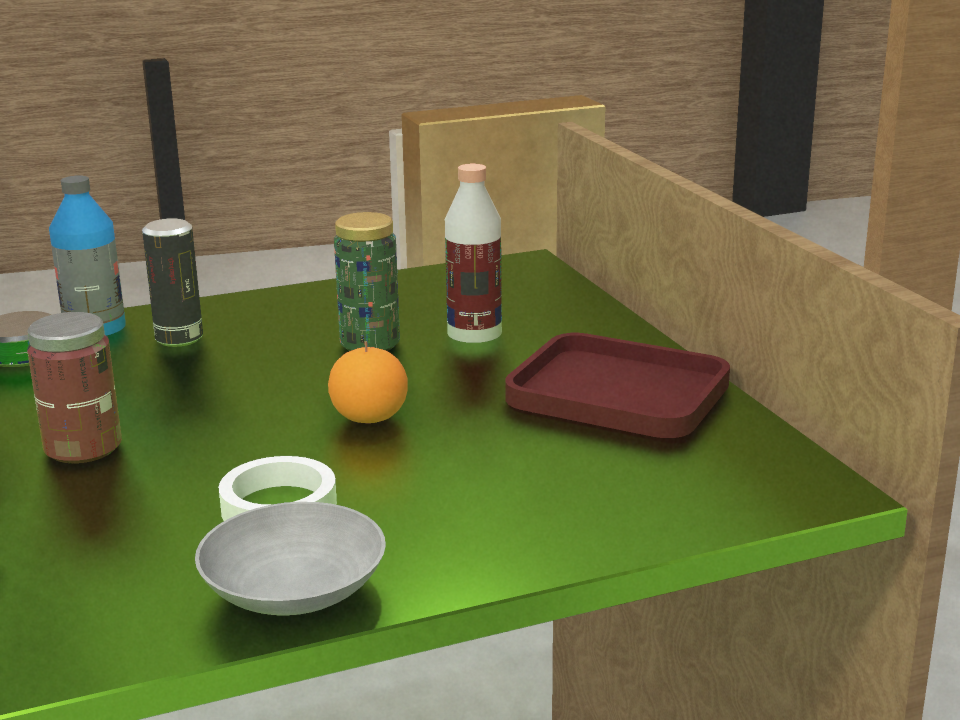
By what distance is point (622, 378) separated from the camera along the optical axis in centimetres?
137.9

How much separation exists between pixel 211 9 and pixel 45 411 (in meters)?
2.977

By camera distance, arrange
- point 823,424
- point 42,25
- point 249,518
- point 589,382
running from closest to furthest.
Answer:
point 249,518
point 823,424
point 589,382
point 42,25

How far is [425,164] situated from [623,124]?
155.4 cm

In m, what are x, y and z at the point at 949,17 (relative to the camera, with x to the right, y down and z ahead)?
(0.754, -0.550, 2.147)

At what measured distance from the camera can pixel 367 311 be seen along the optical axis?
1.428m

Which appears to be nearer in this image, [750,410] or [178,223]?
[750,410]

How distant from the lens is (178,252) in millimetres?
1438

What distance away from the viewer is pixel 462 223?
1.431 metres

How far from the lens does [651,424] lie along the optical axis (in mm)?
1258

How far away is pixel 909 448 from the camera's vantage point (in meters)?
1.148

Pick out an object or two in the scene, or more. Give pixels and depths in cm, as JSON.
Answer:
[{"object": "bottle", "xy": [473, 260], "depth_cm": 144.3}, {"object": "jar", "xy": [367, 281], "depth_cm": 141.5}]

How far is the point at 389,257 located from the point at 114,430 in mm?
349

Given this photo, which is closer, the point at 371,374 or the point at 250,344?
the point at 371,374

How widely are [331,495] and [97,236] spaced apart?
1.699 ft

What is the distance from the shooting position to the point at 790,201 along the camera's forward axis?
453.9cm

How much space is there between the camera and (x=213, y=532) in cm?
104.1

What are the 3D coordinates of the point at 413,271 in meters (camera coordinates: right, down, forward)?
(-0.085, -0.113, 1.701)
